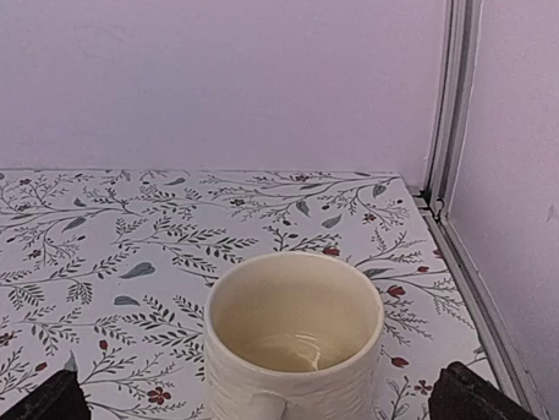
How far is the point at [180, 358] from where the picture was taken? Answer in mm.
271

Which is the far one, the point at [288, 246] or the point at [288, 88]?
point at [288, 88]

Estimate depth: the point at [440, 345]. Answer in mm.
280

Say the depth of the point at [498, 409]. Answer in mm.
71

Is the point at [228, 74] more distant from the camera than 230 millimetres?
yes

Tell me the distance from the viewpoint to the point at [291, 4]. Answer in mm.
415

